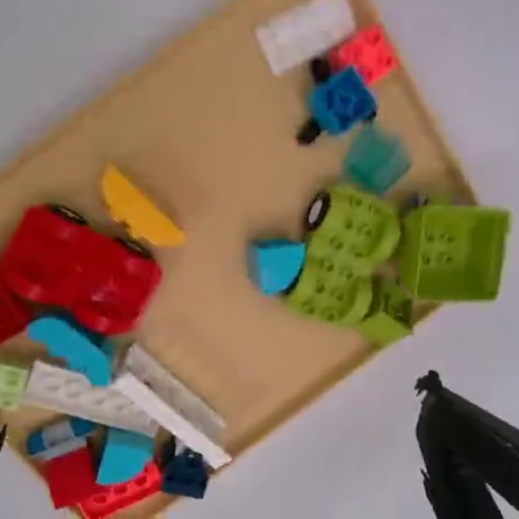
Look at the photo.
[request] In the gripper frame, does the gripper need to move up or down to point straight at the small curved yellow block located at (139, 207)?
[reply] down
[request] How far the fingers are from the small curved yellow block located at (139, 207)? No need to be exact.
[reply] 19 cm
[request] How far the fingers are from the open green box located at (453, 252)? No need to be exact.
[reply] 27 cm
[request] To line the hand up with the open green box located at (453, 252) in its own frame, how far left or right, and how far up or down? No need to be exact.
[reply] right 17 cm; down 6 cm
